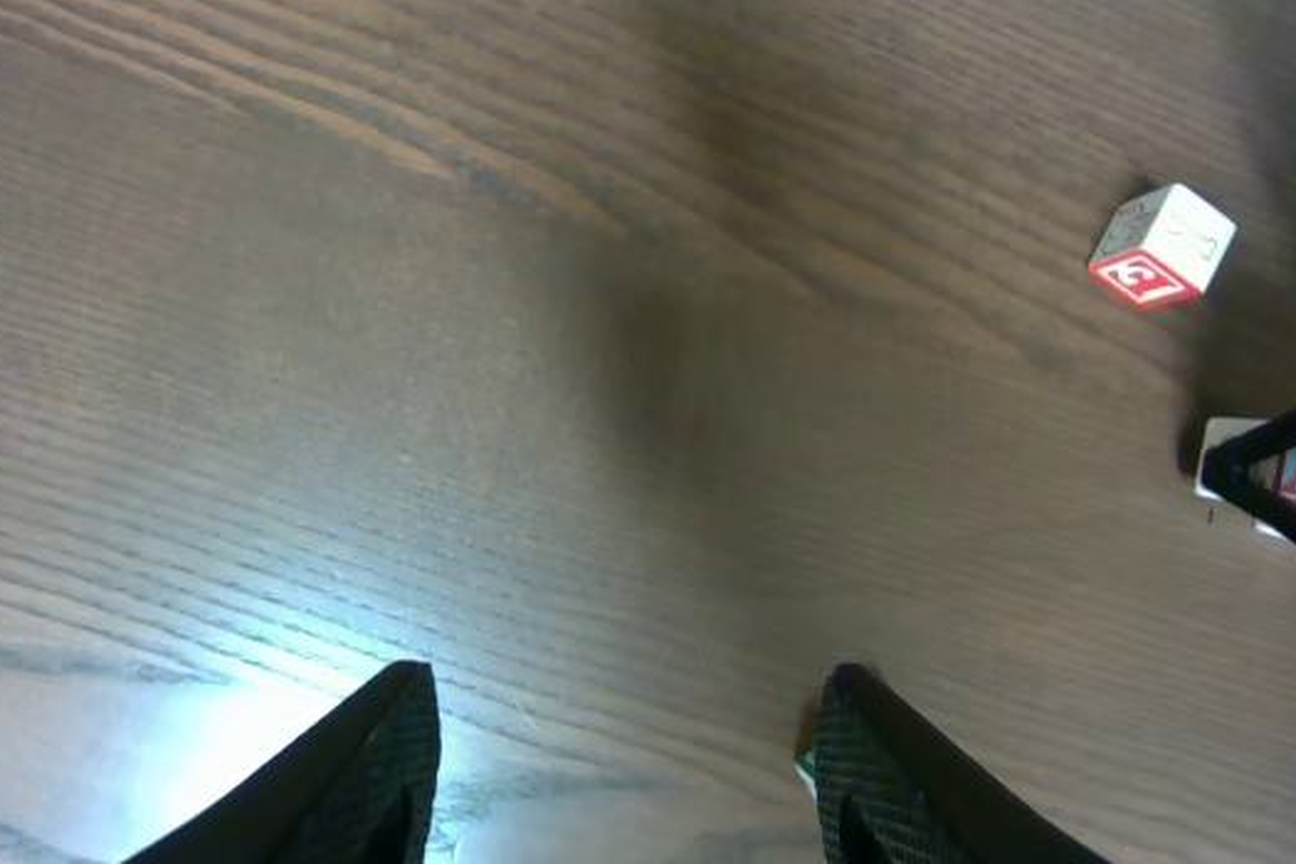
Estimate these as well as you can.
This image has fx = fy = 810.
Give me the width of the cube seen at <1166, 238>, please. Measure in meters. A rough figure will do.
Roughly 0.04 m.
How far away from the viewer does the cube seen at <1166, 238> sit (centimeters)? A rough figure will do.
The cube seen at <1166, 238> sits about 29 cm away.
